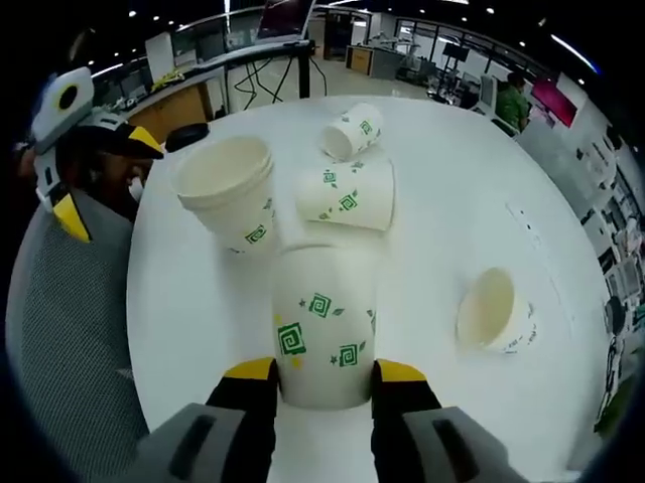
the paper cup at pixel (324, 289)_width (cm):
4.8
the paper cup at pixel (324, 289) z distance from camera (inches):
3.6
